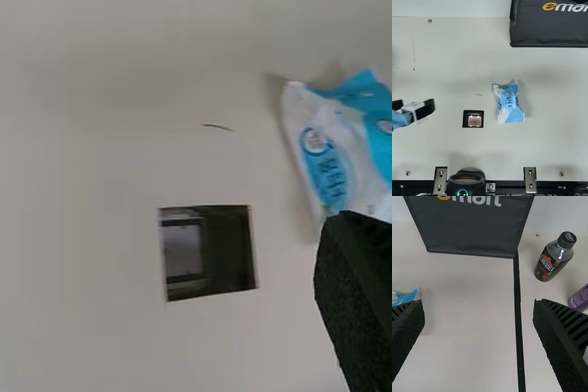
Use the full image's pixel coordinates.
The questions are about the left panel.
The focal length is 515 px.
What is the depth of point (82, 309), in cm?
30.9
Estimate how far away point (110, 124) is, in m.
0.337
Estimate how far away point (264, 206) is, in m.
0.378
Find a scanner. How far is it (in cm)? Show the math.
Pixel: (208, 253)
Endpoints: (203, 205), (211, 296)
Apparent span = √((211 − 203)² + (296 − 205)²) = 91 px
Real span ≈ 6.2 cm
Depth = focal length × real span ÷ apparent span = 515 × 6.2 ÷ 91 = 35.1 cm
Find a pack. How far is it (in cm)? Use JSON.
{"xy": [360, 154], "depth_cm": 35.2}
